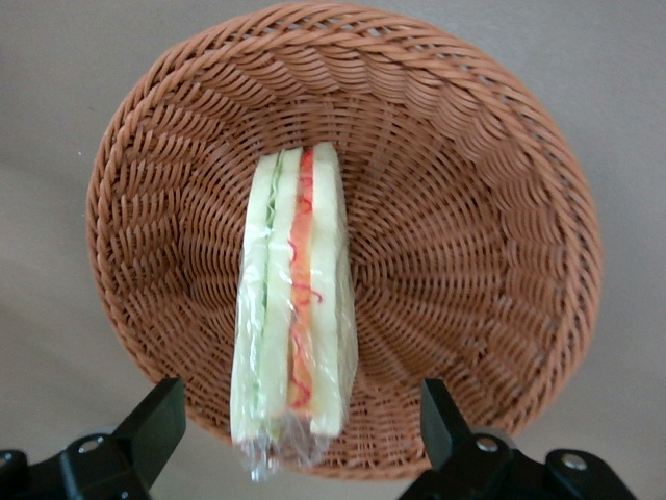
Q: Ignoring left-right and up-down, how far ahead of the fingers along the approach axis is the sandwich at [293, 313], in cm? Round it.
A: The sandwich at [293, 313]: 2 centimetres.
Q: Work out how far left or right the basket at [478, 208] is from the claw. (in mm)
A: Approximately 96 millimetres right.
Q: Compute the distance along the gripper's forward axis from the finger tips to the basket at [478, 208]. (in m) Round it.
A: Looks like 0.09 metres.
